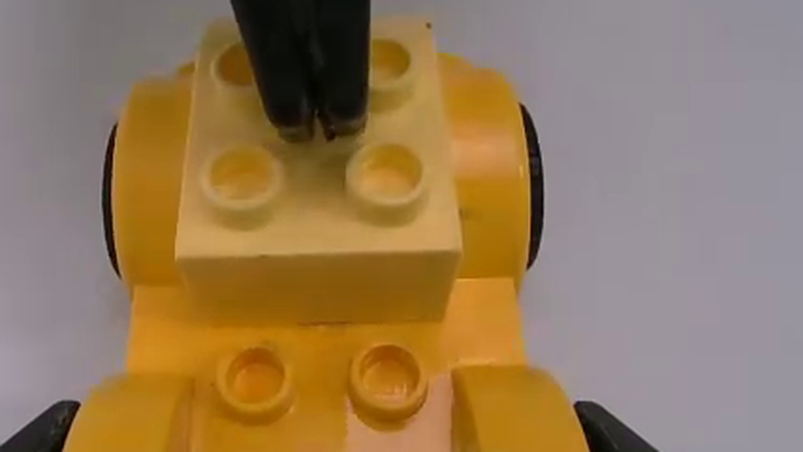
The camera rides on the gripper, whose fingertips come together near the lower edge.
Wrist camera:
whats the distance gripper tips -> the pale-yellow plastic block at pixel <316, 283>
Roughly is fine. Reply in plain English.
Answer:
About 23 millimetres straight-line.
